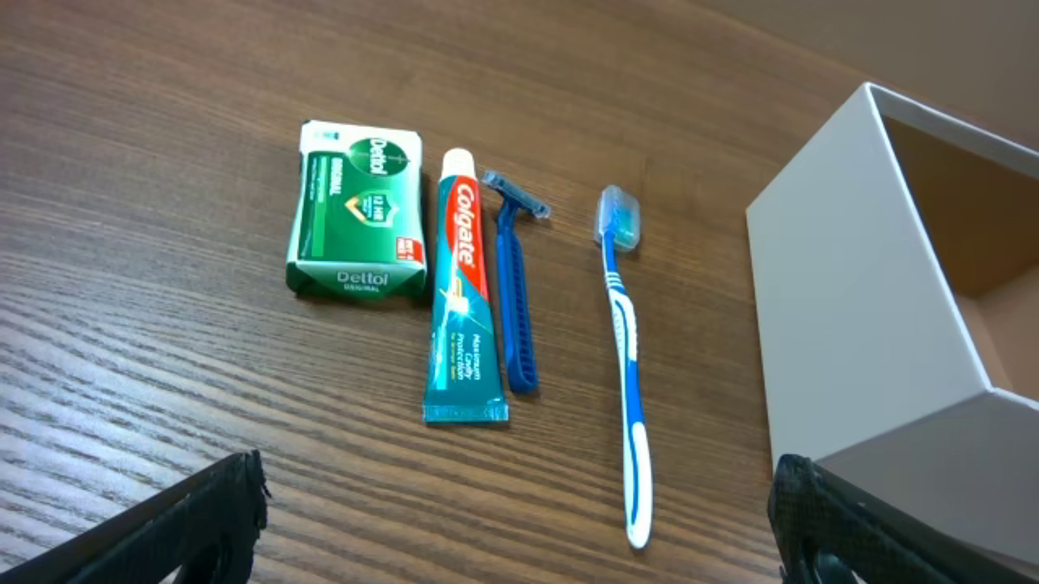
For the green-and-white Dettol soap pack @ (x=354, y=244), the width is 2 in.
